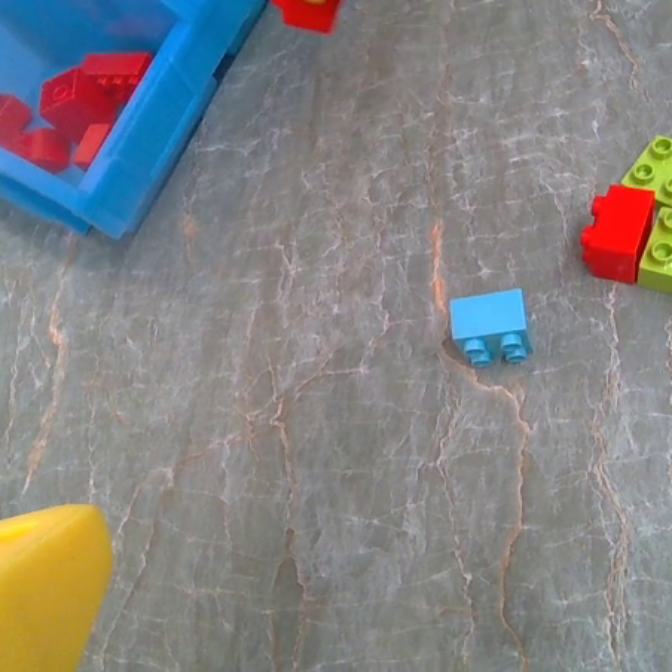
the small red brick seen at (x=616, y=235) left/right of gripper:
right
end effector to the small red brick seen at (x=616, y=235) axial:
17.2 cm
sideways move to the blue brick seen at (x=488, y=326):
3.9 cm right
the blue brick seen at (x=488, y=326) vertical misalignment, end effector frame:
4.1 cm down
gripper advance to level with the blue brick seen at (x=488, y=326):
15.6 cm
